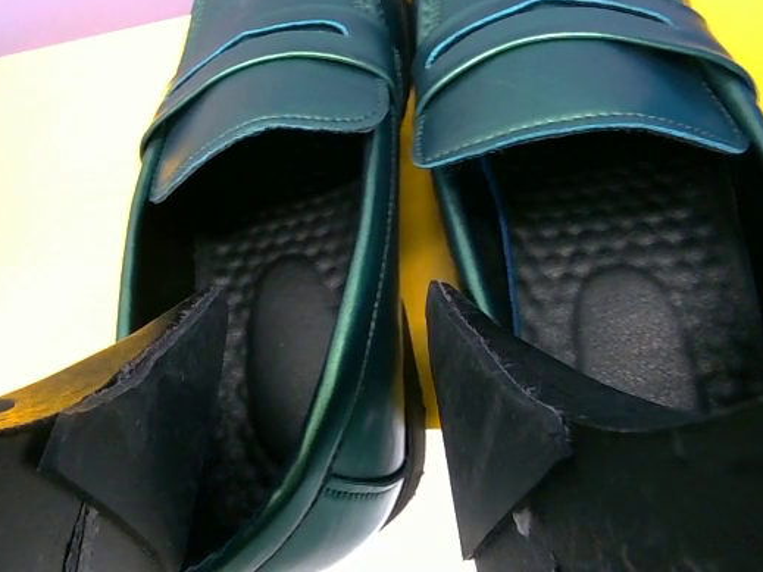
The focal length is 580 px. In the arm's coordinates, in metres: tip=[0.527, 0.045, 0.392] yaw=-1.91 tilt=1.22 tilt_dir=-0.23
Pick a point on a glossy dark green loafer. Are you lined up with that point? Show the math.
Glossy dark green loafer: pixel (265, 200)
Where the gripper would land if lowered straight down: (396, 341)
Gap right in the picture ≈ -0.030 m
Gap up in the picture ≈ 0.041 m
Picture right, in the arm's axes = (cos(yaw), sin(yaw)) = (cos(-1.91), sin(-1.91)) = (-0.333, -0.943)
Picture up, in the arm's axes = (-sin(yaw), cos(yaw)) = (0.943, -0.333)
Move = gap right * picture right + gap up * picture up = -0.030 * (-0.333, -0.943) + 0.041 * (0.943, -0.333) = (0.049, 0.015) m
Target = tip + move = (0.527, 0.045) + (0.049, 0.015) = (0.576, 0.060) m
Distance to move = sqrt(0.049^2 + 0.015^2) = 0.051 m
Lined up (within 0.02 m)? 0.051 >= 0.02, so no
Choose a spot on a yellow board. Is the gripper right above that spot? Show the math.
Yellow board: pixel (5, 159)
Where the gripper would land if lowered straight down: (396, 341)
Gap right in the picture ≈ -0.205 m
Gap up in the picture ≈ 0.103 m
Picture right, in the arm's axes = (cos(yaw), sin(yaw)) = (cos(-1.91), sin(-1.91)) = (-0.333, -0.943)
Picture up, in the arm's axes = (-sin(yaw), cos(yaw)) = (0.943, -0.333)
Move = gap right * picture right + gap up * picture up = -0.205 * (-0.333, -0.943) + 0.103 * (0.943, -0.333) = (0.165, 0.159) m
Target = tip + move = (0.527, 0.045) + (0.165, 0.159) = (0.692, 0.204) m
Distance to move = sqrt(0.165^2 + 0.159^2) = 0.229 m
Lined up (within 0.02 m)? 0.229 >= 0.02, so no
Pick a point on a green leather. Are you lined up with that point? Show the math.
Green leather: pixel (559, 31)
Where the gripper would land if lowered straight down: (396, 341)
Gap right in the picture ≈ 0.065 m
Gap up in the picture ≈ 0.065 m
Picture right, in the arm's axes = (cos(yaw), sin(yaw)) = (cos(-1.91), sin(-1.91)) = (-0.333, -0.943)
Picture up, in the arm's axes = (-sin(yaw), cos(yaw)) = (0.943, -0.333)
Move = gap right * picture right + gap up * picture up = 0.065 * (-0.333, -0.943) + 0.065 * (0.943, -0.333) = (0.040, -0.083) m
Target = tip + move = (0.527, 0.045) + (0.040, -0.083) = (0.567, -0.038) m
Distance to move = sqrt(0.040^2 + (-0.083)^2) = 0.092 m
Lined up (within 0.02 m)? 0.092 >= 0.02, so no
